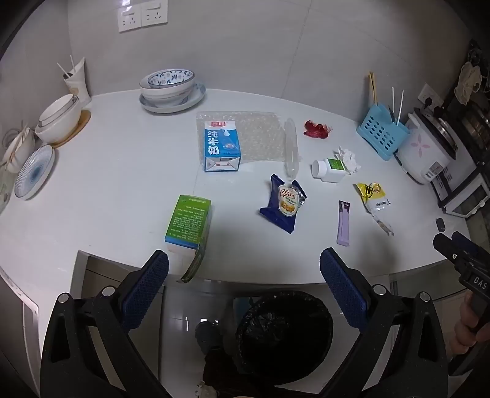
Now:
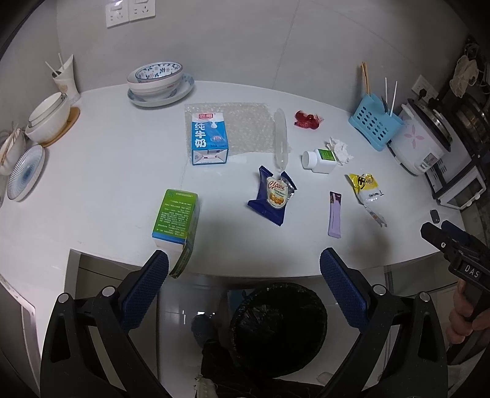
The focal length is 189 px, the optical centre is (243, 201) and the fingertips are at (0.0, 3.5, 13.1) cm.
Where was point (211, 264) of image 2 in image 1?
[221, 270]
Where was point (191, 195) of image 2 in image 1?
[204, 201]
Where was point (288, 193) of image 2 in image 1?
[299, 201]
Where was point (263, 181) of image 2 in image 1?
[275, 189]
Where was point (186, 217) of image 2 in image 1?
[200, 223]
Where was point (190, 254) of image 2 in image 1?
[202, 259]
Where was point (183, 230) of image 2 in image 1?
[196, 236]
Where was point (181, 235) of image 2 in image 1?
[194, 240]
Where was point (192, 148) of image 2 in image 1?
[205, 155]
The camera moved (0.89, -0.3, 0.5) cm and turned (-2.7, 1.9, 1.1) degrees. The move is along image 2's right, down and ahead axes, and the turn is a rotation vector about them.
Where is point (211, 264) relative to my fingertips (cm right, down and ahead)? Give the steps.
In image 1: (221, 270)
Lens distortion: small
Without the rotation = (221, 270) rotated by (2.7, -1.9, -1.1) degrees = (216, 261)
Parallax in x = 216 - 211 = 5 px, too small to triangulate
Depth ≈ 26.6 cm
Right of the camera ≈ -4.7 cm
Down from the camera ≈ 9.4 cm
From the fingertips = (right, down, depth) - fingertips = (-4.7, 9.4, 26.6) - (0.0, 3.5, 13.1) = (-4.7, 5.9, 13.5) cm
Would the fingertips close on that exact spot? no
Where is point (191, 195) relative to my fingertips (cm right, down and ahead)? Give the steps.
In image 1: (204, 201)
Lens distortion: small
Without the rotation = (204, 201) rotated by (2.7, -1.9, -1.1) degrees = (197, 193)
Parallax in x = 197 - 191 = 6 px, too small to triangulate
Depth ≈ 26.1 cm
Right of the camera ≈ -7.4 cm
Down from the camera ≈ -0.9 cm
From the fingertips = (right, down, depth) - fingertips = (-7.4, -0.9, 26.1) - (0.0, 3.5, 13.1) = (-7.4, -4.4, 13.0) cm
Would the fingertips close on that exact spot? no
